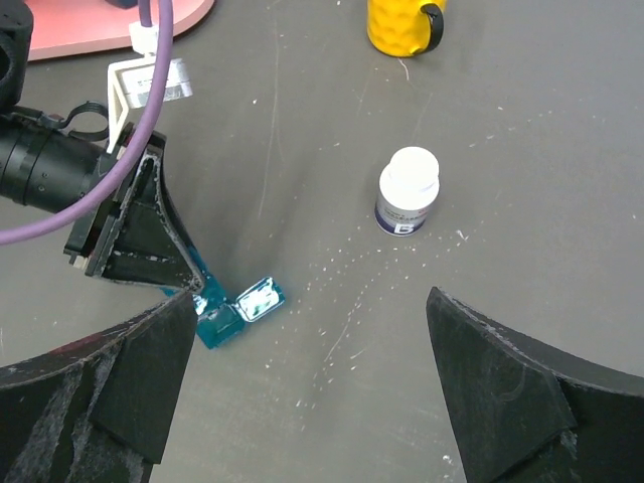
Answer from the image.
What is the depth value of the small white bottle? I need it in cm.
31.7 centimeters.

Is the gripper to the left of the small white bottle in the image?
Yes.

